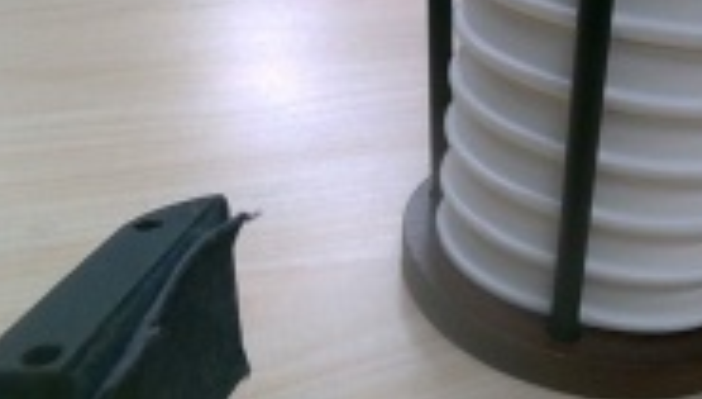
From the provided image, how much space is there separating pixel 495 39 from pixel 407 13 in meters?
0.250

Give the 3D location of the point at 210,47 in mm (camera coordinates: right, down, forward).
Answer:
(-58, -65, 363)

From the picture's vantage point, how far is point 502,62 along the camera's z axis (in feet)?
0.561

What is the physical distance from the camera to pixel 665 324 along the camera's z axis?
0.609 ft

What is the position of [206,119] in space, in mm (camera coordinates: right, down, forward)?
(-50, -29, 303)

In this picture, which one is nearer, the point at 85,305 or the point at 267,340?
the point at 85,305

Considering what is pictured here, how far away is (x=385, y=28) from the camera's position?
0.396 meters

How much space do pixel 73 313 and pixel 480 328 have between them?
13.0cm

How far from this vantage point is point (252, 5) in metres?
0.415

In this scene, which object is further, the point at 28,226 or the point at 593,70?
the point at 28,226

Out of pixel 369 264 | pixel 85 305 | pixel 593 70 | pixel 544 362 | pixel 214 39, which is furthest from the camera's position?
pixel 214 39

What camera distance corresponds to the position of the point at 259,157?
0.280 m

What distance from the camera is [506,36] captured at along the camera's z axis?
170mm

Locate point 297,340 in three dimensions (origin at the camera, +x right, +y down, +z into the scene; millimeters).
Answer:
(-12, 34, 202)

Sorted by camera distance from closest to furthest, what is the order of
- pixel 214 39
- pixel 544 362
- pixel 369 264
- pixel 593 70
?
pixel 593 70 → pixel 544 362 → pixel 369 264 → pixel 214 39

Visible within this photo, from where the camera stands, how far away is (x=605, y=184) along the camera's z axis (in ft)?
0.557

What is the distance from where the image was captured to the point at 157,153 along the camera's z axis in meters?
0.280

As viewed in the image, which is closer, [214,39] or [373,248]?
[373,248]

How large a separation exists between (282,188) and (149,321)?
18.4cm

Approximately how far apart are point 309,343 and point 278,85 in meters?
0.155

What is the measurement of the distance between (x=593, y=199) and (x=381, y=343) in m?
0.063

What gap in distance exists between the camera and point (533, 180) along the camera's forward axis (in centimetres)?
17.7

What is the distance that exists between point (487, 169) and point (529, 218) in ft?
0.049
